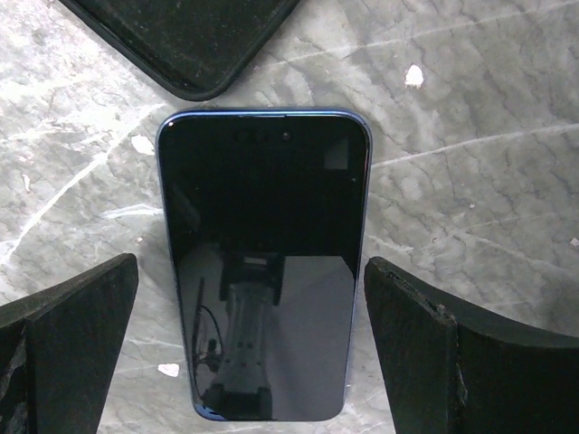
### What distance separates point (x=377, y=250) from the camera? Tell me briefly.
Maybe 0.159 meters.

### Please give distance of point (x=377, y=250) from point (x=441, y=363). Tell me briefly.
Approximately 0.075 meters.

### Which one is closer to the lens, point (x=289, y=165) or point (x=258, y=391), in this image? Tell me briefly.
Should be point (x=289, y=165).

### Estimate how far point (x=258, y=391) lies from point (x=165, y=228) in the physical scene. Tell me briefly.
It's about 0.089 meters.

